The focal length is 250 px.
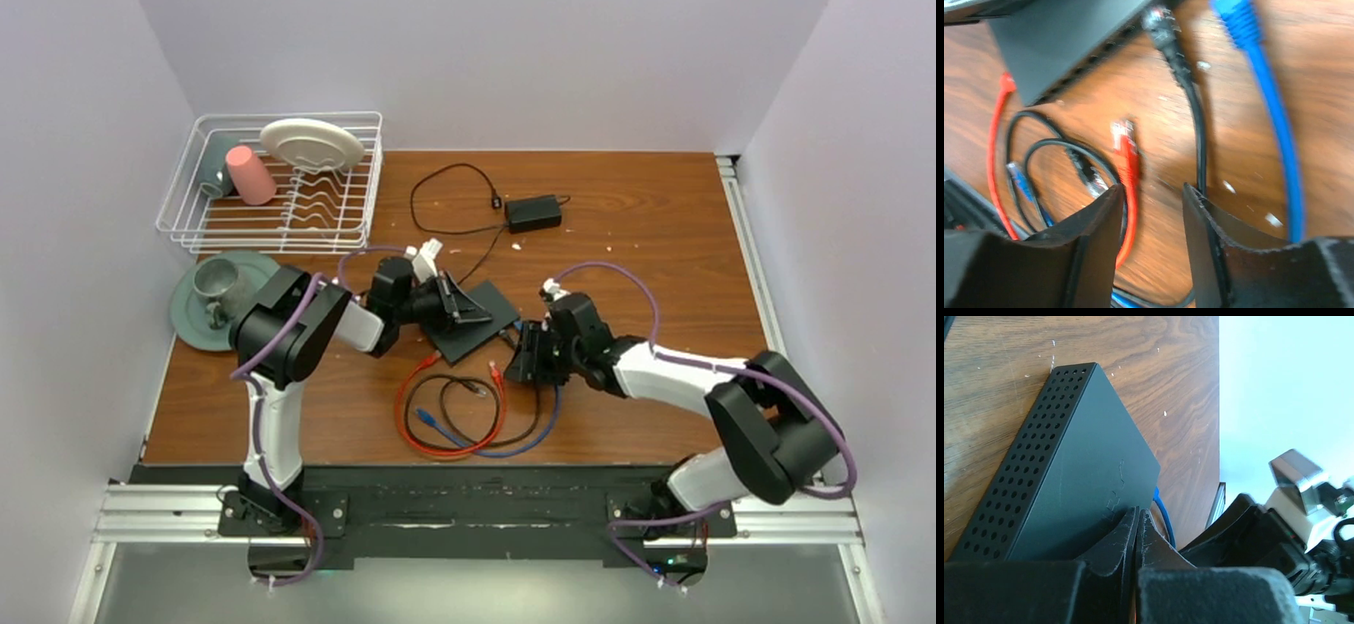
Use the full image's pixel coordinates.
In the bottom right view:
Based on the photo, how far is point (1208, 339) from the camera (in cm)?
43.6

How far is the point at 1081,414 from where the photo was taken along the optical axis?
4.04 inches

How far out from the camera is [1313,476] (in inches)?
7.17

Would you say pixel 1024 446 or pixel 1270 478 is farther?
pixel 1270 478

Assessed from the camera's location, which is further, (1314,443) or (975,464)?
(1314,443)

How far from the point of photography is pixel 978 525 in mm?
85

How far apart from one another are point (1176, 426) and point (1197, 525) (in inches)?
8.94

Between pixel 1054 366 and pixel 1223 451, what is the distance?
24.83 inches

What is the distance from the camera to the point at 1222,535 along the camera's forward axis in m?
0.238

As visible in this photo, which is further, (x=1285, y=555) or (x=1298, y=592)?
(x=1298, y=592)

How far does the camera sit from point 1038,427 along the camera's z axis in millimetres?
100

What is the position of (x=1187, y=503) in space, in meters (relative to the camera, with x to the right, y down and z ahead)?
(0.051, 0.047, 0.376)

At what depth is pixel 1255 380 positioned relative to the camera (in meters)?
0.593

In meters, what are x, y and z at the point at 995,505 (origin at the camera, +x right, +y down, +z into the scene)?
(-0.056, 0.012, 0.087)

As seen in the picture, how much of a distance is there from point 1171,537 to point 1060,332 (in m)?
0.238

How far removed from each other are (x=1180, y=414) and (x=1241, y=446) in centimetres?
41.5

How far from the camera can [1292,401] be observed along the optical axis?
58.4 centimetres
